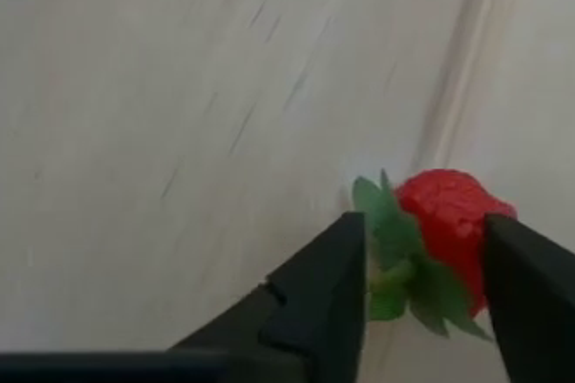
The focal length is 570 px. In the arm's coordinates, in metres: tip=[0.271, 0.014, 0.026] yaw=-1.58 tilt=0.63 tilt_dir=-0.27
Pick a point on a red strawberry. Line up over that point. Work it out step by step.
Red strawberry: at (445, 195)
Going straight down, the gripper lands at: (419, 239)
Offset right in the picture: about 0.007 m
Offset up in the picture: about 0.009 m
Picture right, in the arm's axes = (cos(yaw), sin(yaw)) = (cos(-1.58), sin(-1.58)) = (-0.009, -1.000)
Picture up, in the arm's axes = (-sin(yaw), cos(yaw)) = (1.000, -0.009)
Move = offset right * picture right + offset up * picture up = 0.007 * (-0.009, -1.000) + 0.009 * (1.000, -0.009) = (0.009, -0.007) m
Goal = tip + move = (0.271, 0.014) + (0.009, -0.007) = (0.280, 0.007) m
Distance to move = sqrt(0.009^2 + (-0.007)^2) = 0.011 m
Lined up before the move (within 0.02 m)? 0.011 < 0.02, so yes
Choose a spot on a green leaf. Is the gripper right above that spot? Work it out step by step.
Green leaf: at (387, 300)
Going straight down, the gripper lands at: (419, 239)
Offset right in the picture: about -0.005 m
Offset up in the picture: about -0.012 m
Picture right, in the arm's axes = (cos(yaw), sin(yaw)) = (cos(-1.58), sin(-1.58)) = (-0.009, -1.000)
Picture up, in the arm's axes = (-sin(yaw), cos(yaw)) = (1.000, -0.009)
Move = offset right * picture right + offset up * picture up = -0.005 * (-0.009, -1.000) + (-0.012) * (1.000, -0.009) = (-0.012, 0.005) m
Goal = tip + move = (0.271, 0.014) + (-0.012, 0.005) = (0.259, 0.019) m
Distance to move = sqrt((-0.012)^2 + 0.005^2) = 0.013 m
Lined up (within 0.02 m)? 0.013 < 0.02, so yes
